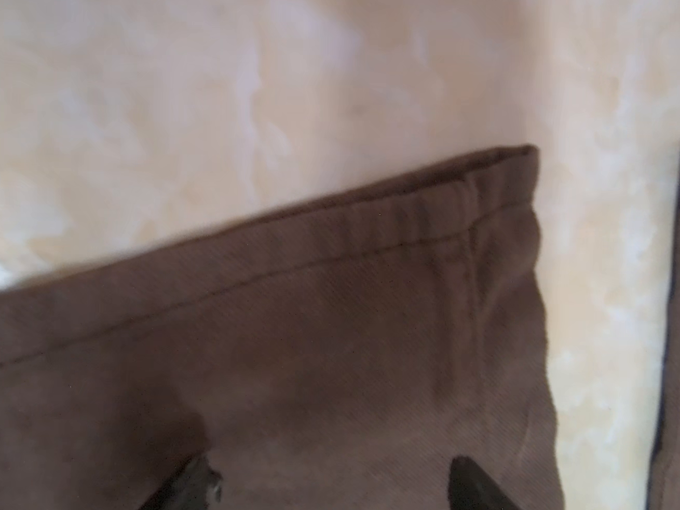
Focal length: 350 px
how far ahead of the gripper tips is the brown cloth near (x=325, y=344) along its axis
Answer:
approximately 2.0 centimeters
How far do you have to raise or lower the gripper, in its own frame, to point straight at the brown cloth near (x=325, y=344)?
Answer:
up 2.6 centimeters
